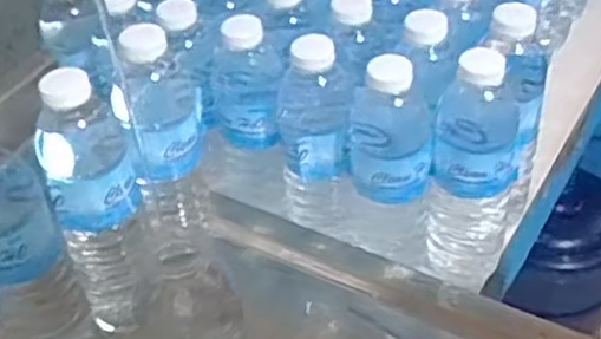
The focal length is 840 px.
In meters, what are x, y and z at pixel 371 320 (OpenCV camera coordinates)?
(0.053, 0.113, 0.633)

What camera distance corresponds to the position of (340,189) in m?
0.687

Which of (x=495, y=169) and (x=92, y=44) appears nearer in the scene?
(x=495, y=169)

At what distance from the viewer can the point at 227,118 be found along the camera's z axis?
667mm

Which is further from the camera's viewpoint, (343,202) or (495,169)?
(343,202)

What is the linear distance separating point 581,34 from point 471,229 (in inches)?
12.46

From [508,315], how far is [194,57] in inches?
12.28

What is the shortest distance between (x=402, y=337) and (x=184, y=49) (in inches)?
11.04

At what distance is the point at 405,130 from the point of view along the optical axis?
639 mm

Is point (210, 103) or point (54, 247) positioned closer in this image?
point (54, 247)

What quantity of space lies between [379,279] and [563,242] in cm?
73.8

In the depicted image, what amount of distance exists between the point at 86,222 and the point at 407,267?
252mm

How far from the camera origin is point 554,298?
1328mm

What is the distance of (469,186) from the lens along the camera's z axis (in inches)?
24.46

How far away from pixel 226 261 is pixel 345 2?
22.0 cm

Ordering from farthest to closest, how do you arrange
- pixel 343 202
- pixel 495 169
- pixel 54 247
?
pixel 343 202 → pixel 495 169 → pixel 54 247

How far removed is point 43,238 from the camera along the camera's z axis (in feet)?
1.781

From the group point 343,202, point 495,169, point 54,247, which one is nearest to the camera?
point 54,247

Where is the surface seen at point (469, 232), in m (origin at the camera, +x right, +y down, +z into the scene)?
(0.140, 0.052, 0.706)

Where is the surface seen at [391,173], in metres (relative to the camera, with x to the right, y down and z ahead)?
(0.066, 0.003, 0.615)

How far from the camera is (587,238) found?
1.327 metres

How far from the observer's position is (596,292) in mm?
1329

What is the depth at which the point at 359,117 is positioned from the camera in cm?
65.3
